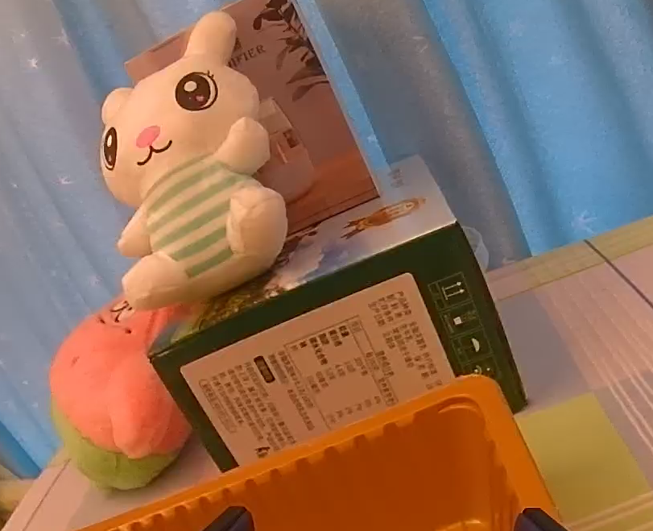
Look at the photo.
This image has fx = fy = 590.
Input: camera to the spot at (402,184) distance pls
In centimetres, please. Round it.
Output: 46 centimetres
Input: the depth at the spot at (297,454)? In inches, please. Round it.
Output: 11 inches
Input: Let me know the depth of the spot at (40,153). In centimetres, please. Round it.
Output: 77 centimetres
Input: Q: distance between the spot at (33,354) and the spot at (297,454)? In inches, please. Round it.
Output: 38 inches
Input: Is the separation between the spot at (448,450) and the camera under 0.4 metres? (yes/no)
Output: Yes
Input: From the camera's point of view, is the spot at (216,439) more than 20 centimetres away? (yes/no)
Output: Yes
